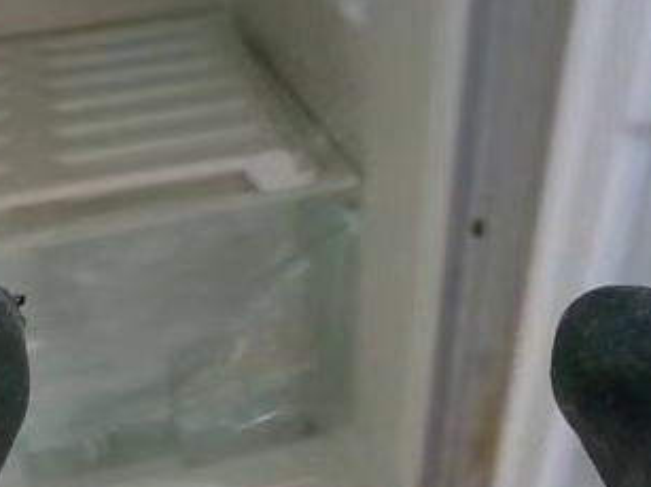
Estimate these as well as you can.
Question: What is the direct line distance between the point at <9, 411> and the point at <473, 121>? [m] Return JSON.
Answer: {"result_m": 0.332}

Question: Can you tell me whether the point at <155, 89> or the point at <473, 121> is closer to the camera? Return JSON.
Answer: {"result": "point at <473, 121>"}

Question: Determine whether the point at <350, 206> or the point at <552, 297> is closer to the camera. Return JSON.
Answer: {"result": "point at <552, 297>"}

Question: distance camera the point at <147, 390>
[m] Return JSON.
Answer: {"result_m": 0.574}

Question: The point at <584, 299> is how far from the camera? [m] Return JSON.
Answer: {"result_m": 0.103}

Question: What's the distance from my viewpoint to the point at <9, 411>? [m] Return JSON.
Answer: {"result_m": 0.094}

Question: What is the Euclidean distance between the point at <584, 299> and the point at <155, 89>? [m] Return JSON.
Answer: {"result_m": 0.496}

